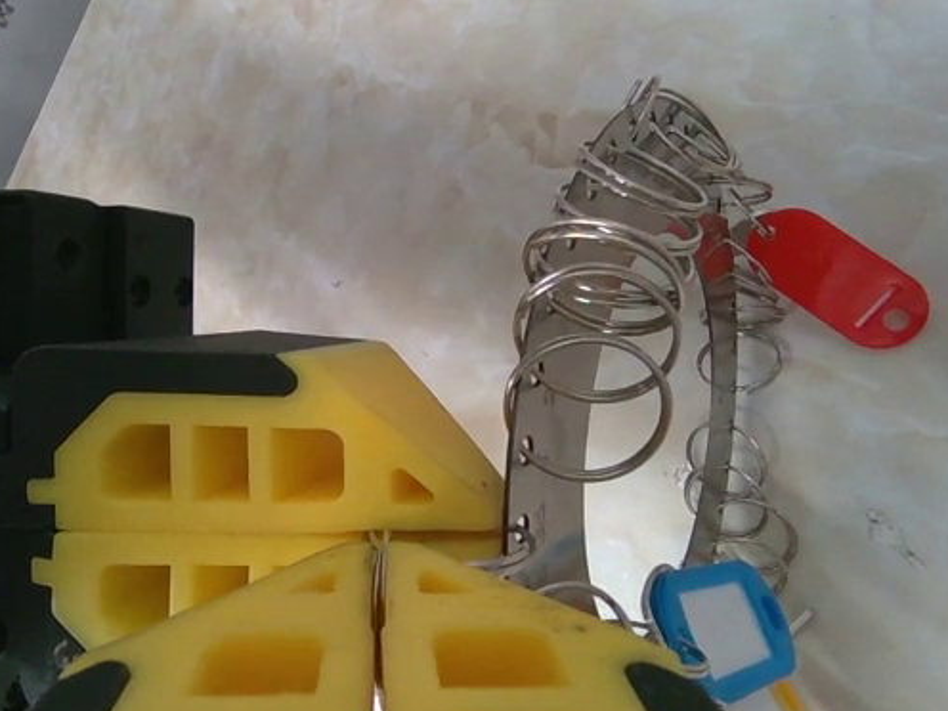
lateral gap to the red key ... right 125 millimetres
